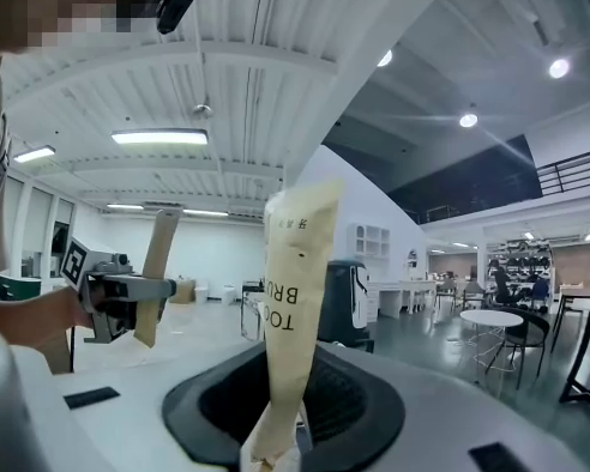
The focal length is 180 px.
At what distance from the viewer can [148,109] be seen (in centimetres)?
148.6

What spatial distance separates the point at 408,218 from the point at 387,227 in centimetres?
92.8

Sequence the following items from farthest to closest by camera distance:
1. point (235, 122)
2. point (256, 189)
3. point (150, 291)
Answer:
point (256, 189)
point (235, 122)
point (150, 291)

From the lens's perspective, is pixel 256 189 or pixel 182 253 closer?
pixel 256 189

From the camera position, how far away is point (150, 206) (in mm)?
4398

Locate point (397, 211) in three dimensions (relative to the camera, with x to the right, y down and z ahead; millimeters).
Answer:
(2632, -659, 4337)

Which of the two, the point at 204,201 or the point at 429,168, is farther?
the point at 429,168

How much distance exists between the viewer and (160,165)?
8.104ft

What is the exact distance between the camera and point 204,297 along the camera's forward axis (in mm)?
4961

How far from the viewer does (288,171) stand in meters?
2.61

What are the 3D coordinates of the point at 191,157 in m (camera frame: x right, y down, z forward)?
(-1.687, -1.320, 2.629)

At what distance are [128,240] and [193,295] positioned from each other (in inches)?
112.09

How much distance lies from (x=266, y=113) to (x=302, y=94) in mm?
475

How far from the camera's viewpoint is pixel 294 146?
7.551 feet

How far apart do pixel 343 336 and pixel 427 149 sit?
7.91 m

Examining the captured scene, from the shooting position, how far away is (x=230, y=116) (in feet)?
6.06

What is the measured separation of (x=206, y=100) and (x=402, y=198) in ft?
30.35

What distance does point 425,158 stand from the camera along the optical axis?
20.653 feet

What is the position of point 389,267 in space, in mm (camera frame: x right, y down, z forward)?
(2143, 697, 3826)

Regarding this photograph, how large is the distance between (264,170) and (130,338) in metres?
3.48

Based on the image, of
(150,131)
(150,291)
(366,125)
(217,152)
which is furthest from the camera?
(366,125)

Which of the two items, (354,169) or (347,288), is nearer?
(347,288)

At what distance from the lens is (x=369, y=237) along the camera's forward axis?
368.7 cm
